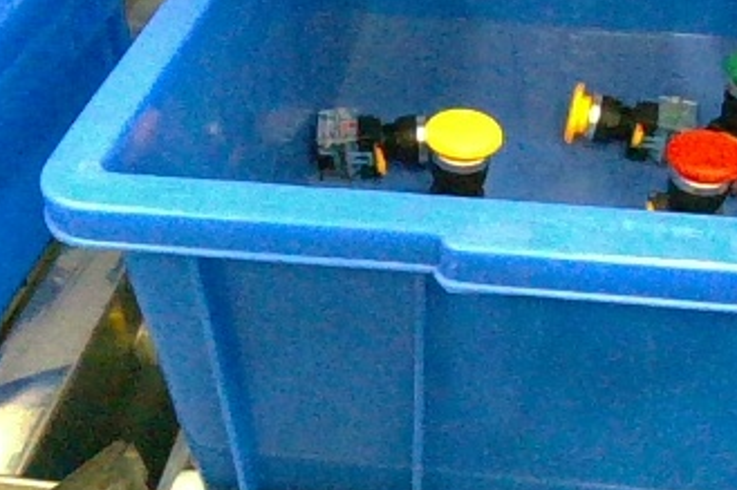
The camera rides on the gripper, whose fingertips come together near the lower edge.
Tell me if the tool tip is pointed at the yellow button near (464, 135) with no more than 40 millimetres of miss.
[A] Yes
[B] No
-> [B]
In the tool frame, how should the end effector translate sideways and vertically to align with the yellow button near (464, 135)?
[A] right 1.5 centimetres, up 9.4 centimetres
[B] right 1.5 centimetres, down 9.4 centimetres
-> [B]
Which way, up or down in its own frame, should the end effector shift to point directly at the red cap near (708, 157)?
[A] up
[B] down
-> [B]
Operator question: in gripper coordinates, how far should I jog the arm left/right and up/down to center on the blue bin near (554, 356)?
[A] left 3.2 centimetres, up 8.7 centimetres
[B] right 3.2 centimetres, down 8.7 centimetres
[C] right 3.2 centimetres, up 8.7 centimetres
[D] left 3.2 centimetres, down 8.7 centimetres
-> [B]
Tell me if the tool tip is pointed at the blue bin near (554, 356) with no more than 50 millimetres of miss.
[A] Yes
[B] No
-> [B]
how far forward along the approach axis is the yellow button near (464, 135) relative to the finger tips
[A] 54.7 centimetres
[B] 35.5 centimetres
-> [B]
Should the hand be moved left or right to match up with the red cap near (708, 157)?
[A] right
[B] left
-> [A]
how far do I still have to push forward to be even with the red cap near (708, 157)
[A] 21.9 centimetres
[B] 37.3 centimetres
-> [B]
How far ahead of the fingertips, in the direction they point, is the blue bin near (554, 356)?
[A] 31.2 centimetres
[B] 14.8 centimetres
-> [B]
